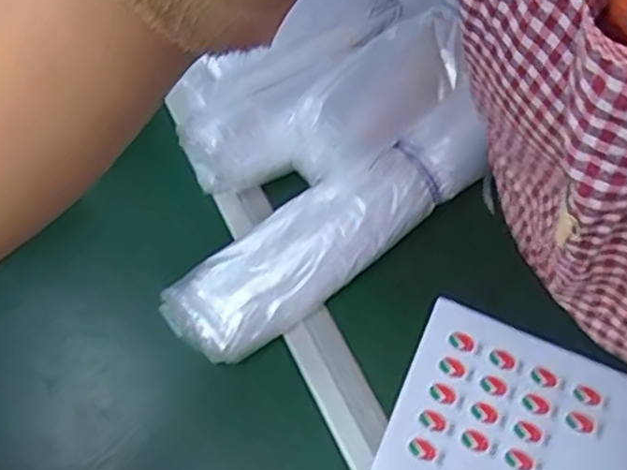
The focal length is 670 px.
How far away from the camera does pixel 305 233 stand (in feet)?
1.678

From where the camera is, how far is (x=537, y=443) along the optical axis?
0.494 meters

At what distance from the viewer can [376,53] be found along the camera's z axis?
53.8 centimetres

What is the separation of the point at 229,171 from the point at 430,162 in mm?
161

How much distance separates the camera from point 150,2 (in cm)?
29.9

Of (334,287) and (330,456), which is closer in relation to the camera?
(334,287)

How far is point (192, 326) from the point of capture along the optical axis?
49.2cm

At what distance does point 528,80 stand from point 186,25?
16.4cm

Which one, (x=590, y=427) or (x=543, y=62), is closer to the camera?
(x=543, y=62)

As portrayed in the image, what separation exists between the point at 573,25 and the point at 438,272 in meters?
0.393

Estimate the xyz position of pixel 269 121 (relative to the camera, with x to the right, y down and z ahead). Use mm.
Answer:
(-35, -92, 546)

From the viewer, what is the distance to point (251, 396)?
63.1 cm

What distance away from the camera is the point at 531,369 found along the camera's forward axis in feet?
1.706

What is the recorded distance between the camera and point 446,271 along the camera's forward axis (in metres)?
0.657

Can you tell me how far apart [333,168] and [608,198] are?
0.941 feet

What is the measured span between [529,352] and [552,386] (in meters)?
0.030

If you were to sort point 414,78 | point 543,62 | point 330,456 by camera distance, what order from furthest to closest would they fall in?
1. point 330,456
2. point 414,78
3. point 543,62

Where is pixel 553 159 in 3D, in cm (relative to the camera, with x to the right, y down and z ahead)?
(12.3, -3.9, 34.6)

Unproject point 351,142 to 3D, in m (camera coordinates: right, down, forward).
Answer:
(0.029, -0.070, 0.509)

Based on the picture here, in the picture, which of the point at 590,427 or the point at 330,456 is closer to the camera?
the point at 590,427

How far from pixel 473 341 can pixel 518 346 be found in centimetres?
3.6

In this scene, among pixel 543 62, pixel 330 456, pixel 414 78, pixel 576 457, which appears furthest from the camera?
pixel 330 456

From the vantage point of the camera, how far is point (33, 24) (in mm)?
268
